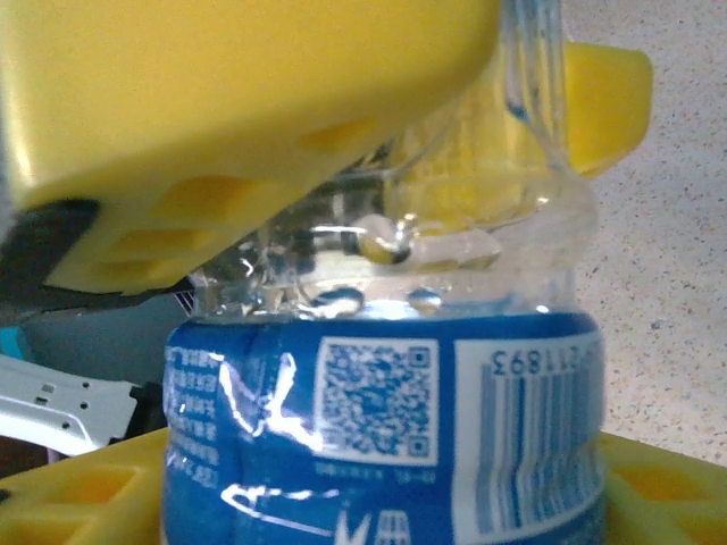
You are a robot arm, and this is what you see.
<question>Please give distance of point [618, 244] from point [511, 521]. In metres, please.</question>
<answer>0.344</answer>
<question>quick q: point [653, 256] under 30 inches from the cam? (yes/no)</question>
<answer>yes</answer>
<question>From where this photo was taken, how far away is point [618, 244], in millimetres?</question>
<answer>338</answer>
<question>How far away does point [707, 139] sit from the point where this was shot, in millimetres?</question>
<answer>337</answer>
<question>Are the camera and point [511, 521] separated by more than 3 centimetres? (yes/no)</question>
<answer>yes</answer>
